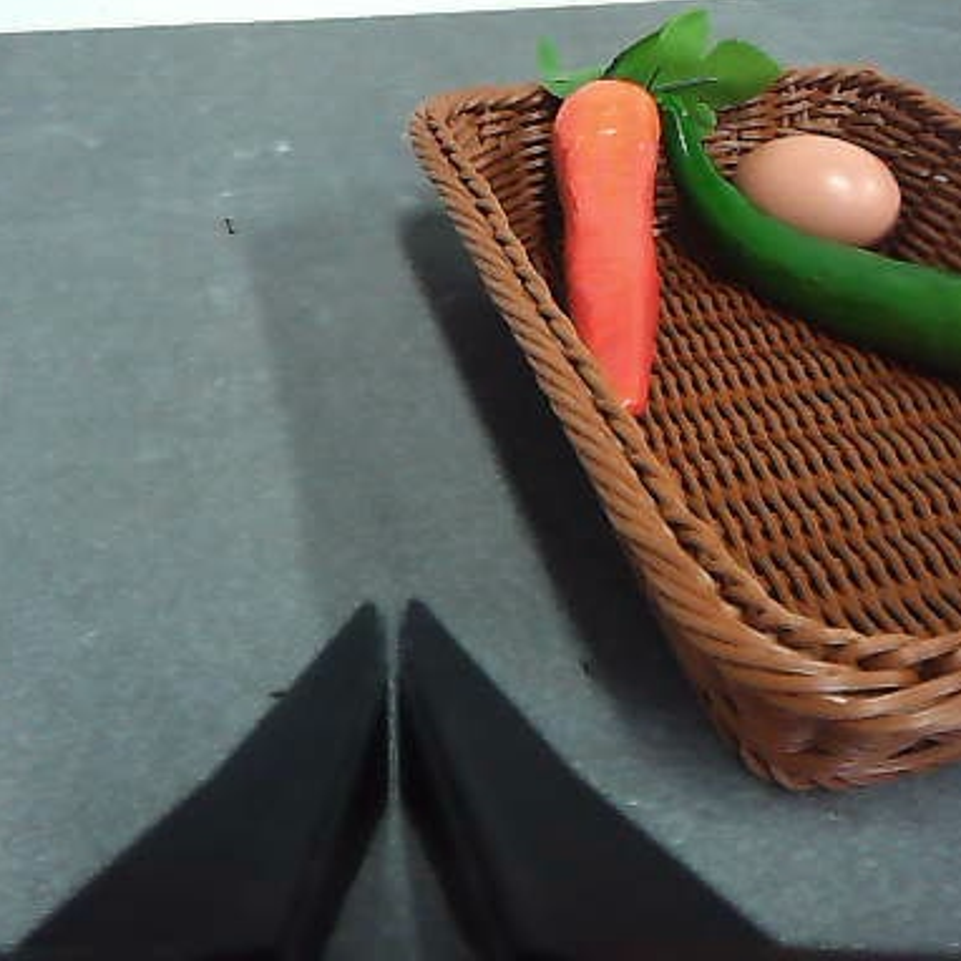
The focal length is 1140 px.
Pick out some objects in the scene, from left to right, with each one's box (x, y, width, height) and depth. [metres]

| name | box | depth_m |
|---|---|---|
| orange carrot | [553, 78, 109, 337] | 0.385 |
| brown egg | [735, 133, 166, 114] | 0.402 |

